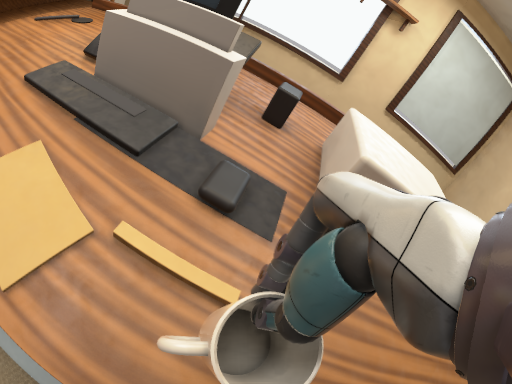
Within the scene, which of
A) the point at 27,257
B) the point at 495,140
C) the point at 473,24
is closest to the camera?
the point at 27,257

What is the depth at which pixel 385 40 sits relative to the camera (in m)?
2.08

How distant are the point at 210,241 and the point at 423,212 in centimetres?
42.1

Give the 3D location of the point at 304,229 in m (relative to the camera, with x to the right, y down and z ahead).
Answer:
(0.033, 0.026, 0.162)

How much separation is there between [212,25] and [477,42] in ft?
10.61

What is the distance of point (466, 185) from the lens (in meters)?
2.44

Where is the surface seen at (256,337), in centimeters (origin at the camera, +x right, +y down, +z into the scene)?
(0.1, 15.1, 22.0)

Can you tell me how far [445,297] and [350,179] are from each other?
0.08m

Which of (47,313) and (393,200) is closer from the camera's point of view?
(393,200)

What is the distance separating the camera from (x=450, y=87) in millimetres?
2070

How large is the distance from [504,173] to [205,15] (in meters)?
3.42

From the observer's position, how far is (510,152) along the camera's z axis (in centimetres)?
179.5

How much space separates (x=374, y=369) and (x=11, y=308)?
27.21 inches

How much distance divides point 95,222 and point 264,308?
35.5 centimetres

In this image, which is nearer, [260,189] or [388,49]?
[260,189]

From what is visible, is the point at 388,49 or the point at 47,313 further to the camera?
the point at 388,49

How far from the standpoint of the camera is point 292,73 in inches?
104.56

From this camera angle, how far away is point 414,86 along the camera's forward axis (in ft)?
7.38

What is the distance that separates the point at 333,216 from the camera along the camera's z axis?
119mm

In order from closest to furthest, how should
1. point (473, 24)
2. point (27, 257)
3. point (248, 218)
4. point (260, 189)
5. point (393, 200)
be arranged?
1. point (393, 200)
2. point (27, 257)
3. point (248, 218)
4. point (260, 189)
5. point (473, 24)

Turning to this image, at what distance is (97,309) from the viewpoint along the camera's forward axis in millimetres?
275

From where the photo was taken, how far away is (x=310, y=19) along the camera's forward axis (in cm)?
218.6

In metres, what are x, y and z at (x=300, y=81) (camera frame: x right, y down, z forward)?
(0.537, -1.334, 2.688)
